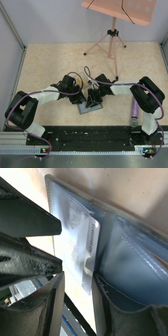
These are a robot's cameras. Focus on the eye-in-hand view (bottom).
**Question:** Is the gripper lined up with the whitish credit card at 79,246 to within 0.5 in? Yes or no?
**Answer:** No.

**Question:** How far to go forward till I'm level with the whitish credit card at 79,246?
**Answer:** 0.007 m.

